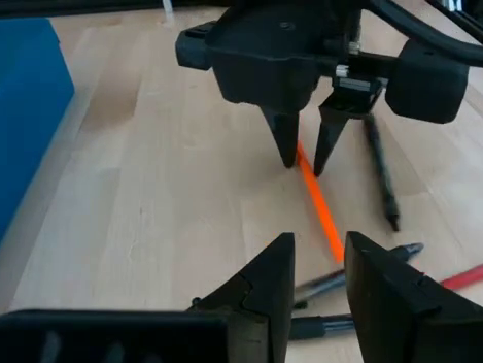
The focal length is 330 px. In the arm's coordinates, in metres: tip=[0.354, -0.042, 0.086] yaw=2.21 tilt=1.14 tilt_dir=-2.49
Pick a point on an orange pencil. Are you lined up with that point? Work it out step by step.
Orange pencil: at (330, 228)
Where the gripper would land if lowered straight down: (312, 350)
Offset right in the picture ≈ 0.015 m
Offset up in the picture ≈ 0.079 m
Picture right, in the arm's axes = (cos(yaw), sin(yaw)) = (cos(2.21), sin(2.21)) = (-0.597, 0.803)
Picture up, in the arm's axes = (-sin(yaw), cos(yaw)) = (-0.803, -0.597)
Move = offset right · picture right + offset up · picture up = 0.015 · (-0.597, 0.803) + 0.079 · (-0.803, -0.597) = (-0.072, -0.035) m
Goal = tip + move = (0.354, -0.042) + (-0.072, -0.035) = (0.282, -0.077) m
Distance to move = √((-0.072)² + (-0.035)²) = 0.080 m
Lined up (within 0.02 m)? 0.080 ≥ 0.02, so no
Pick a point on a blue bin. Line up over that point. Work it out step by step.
Blue bin: at (4, 156)
Where the gripper would land if lowered straight down: (312, 350)
Offset right in the picture ≈ -0.209 m
Offset up in the picture ≈ 0.112 m
Picture right, in the arm's axes = (cos(yaw), sin(yaw)) = (cos(2.21), sin(2.21)) = (-0.597, 0.803)
Picture up, in the arm's axes = (-sin(yaw), cos(yaw)) = (-0.803, -0.597)
Move = offset right · picture right + offset up · picture up = -0.209 · (-0.597, 0.803) + 0.112 · (-0.803, -0.597) = (0.035, -0.235) m
Goal = tip + move = (0.354, -0.042) + (0.035, -0.235) = (0.389, -0.277) m
Distance to move = √(0.035² + (-0.235)²) = 0.238 m
Lined up before moving (within 0.02 m)? 0.238 ≥ 0.02, so no
